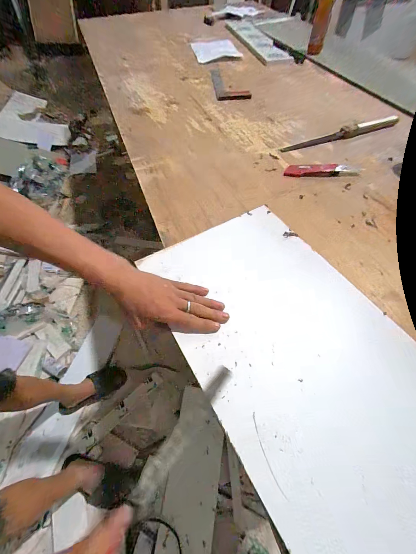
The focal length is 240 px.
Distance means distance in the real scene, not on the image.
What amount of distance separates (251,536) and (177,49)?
6.343 feet

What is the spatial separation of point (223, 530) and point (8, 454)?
80.8 centimetres

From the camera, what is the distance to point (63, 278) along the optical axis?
1.353m

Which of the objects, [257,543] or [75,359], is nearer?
[257,543]

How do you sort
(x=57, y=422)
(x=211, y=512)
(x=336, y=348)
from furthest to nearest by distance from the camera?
(x=57, y=422)
(x=211, y=512)
(x=336, y=348)

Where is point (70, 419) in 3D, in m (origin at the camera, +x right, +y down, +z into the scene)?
(-0.557, 0.578, 0.952)

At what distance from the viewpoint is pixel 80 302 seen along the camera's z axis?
1278 mm

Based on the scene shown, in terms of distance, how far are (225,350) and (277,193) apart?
15.77 inches

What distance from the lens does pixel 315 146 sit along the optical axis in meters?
0.663

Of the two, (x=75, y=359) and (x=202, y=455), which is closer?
(x=202, y=455)

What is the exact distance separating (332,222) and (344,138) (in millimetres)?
355

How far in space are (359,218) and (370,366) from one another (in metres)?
0.443

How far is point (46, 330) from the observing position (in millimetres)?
1142

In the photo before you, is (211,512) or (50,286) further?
(50,286)

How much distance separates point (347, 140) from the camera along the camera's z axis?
0.674m

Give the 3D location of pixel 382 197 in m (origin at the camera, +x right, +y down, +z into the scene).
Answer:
(0.401, -0.183, 0.540)

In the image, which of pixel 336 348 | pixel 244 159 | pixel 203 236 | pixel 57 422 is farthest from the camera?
pixel 57 422

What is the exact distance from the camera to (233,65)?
100.2cm

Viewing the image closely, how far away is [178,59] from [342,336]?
4.300 feet

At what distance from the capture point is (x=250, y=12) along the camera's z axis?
123.4cm

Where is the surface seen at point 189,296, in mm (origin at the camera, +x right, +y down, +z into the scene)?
(-29, 32, 379)

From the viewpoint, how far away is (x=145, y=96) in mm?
850

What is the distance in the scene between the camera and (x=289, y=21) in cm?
112.8
